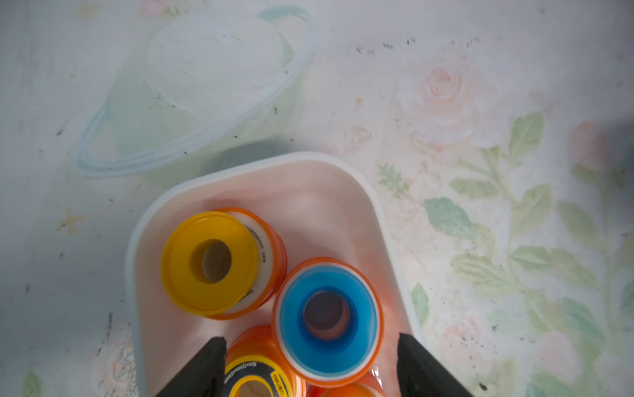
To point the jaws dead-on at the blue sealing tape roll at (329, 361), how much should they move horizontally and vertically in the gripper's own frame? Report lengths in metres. 0.012 metres to the right / 0.053 metres down
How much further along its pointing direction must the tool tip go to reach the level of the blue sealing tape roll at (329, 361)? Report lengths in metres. 0.022 metres
